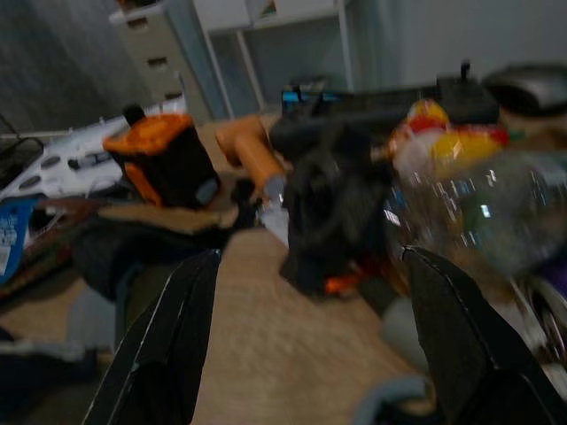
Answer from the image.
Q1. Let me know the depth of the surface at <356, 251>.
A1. The surface at <356, 251> appears at a camera distance of 7.6 in.

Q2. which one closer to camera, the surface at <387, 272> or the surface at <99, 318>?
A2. Of the surface at <387, 272> and the surface at <99, 318>, the shallower in depth is the surface at <387, 272>.

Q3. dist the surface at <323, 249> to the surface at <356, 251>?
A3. The straight-line distance between the surface at <323, 249> and the surface at <356, 251> is 0.7 in.

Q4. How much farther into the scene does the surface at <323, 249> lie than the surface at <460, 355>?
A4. With the surface at <460, 355> set to zero depth, the surface at <323, 249> sits at 4.9 in.

